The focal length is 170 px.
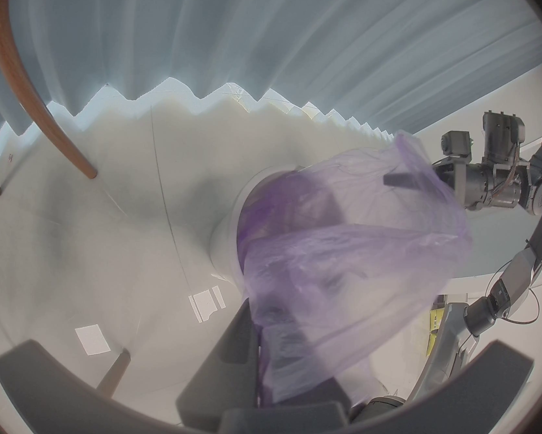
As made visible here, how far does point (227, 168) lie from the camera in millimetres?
459

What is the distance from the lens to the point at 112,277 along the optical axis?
259 millimetres

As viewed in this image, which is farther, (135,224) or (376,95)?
(376,95)

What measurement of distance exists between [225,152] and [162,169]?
18.4 cm

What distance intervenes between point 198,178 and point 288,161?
0.328 meters

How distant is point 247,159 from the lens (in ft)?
1.642

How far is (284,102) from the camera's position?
2.182ft

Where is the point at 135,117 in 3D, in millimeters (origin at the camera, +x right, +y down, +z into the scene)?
(-377, -279, 339)

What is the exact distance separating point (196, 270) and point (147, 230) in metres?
0.147

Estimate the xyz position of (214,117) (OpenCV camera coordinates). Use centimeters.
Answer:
(-18.0, -32.1, 47.0)

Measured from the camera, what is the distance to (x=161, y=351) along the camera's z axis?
272mm

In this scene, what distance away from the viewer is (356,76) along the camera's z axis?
533 mm

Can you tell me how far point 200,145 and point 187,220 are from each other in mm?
219

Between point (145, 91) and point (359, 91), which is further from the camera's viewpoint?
point (359, 91)

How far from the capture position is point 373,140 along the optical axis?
3.671 feet

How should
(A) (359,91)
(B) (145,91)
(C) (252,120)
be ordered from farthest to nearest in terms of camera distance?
(A) (359,91) > (C) (252,120) > (B) (145,91)

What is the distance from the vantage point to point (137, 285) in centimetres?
28.6

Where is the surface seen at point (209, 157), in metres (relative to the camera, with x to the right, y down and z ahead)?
(-0.171, -0.167, 0.437)

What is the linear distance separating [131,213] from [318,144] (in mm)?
738

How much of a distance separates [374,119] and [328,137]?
54.7 cm

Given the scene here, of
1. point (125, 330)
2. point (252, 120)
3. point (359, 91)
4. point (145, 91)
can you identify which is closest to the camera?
point (125, 330)

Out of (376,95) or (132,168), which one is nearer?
(132,168)

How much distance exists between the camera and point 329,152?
739mm
